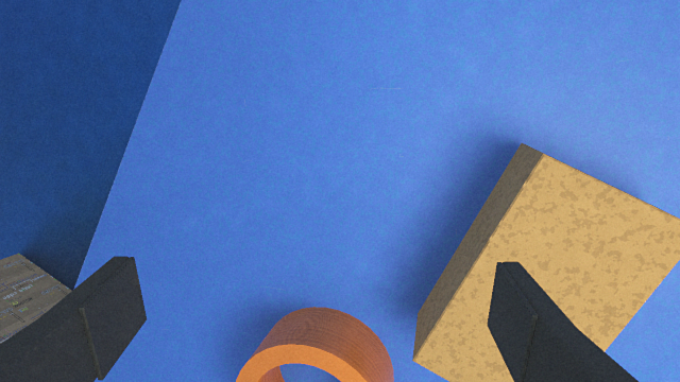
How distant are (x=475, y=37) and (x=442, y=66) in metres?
0.02

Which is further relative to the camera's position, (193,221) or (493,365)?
(193,221)

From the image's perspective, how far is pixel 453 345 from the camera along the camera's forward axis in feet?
0.71

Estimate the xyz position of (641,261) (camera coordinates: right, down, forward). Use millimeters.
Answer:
(139, 33, 185)

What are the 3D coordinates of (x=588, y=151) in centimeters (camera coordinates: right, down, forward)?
(14.2, -2.3, 23.0)

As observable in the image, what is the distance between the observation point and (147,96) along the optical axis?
11.46 inches

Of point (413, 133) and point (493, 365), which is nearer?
point (493, 365)

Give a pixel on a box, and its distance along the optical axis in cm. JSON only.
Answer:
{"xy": [561, 248], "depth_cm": 19.2}

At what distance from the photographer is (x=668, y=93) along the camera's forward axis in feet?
0.70

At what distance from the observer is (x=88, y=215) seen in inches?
51.89

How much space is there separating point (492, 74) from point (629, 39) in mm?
70

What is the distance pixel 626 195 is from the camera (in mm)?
181

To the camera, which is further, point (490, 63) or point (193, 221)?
point (193, 221)

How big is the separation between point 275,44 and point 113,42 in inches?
44.94

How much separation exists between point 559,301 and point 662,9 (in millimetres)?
160

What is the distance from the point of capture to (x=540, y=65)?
0.744 feet

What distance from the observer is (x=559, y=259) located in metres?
0.19

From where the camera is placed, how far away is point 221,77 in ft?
0.90
